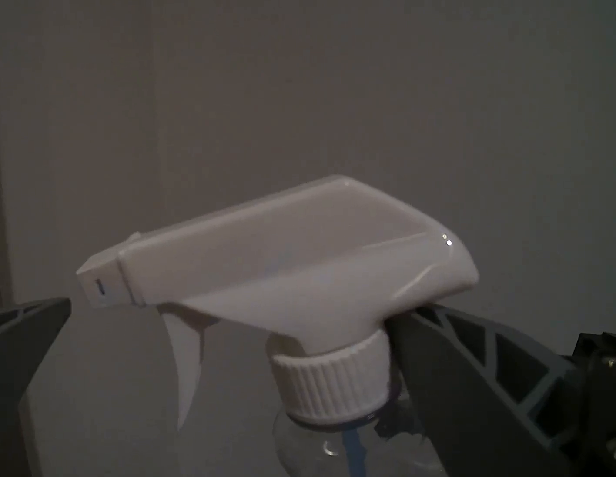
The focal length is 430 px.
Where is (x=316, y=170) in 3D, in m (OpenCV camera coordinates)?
(0.011, -0.066, 0.428)

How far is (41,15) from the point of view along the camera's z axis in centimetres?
26.0

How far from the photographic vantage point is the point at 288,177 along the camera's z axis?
43.3 cm

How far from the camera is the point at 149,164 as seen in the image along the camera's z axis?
429mm

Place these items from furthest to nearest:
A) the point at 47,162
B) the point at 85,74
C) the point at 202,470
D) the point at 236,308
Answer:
the point at 202,470 → the point at 85,74 → the point at 47,162 → the point at 236,308

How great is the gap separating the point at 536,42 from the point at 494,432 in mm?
410

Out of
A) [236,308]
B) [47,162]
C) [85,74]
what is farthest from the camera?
[85,74]

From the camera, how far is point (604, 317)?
0.44 metres

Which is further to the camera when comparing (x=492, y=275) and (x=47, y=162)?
(x=492, y=275)

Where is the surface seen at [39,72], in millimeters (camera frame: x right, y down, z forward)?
(-194, -121, 265)

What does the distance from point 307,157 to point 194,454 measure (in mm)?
387

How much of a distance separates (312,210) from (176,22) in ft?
1.32

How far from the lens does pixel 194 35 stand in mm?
408

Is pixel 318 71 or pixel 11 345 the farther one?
pixel 318 71

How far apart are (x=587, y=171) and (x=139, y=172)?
43.1cm

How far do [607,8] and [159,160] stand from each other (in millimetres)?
468

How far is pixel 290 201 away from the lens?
0.319 ft

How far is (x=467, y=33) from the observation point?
386mm

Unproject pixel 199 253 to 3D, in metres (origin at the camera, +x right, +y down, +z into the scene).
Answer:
(-0.025, 0.004, 0.099)

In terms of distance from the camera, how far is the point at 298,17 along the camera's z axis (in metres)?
0.40

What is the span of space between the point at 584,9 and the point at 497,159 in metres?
0.16

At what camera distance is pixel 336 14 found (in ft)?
1.28

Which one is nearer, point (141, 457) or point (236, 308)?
point (236, 308)
